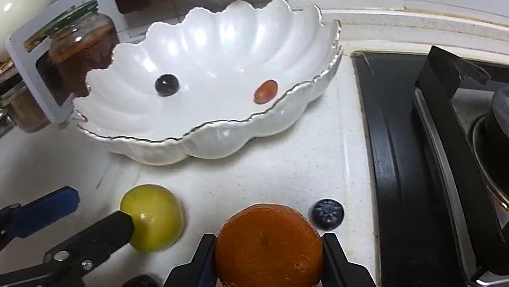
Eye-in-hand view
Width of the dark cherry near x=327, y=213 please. 22 mm
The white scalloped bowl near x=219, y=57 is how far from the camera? 356 mm
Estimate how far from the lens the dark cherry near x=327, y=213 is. 181 mm
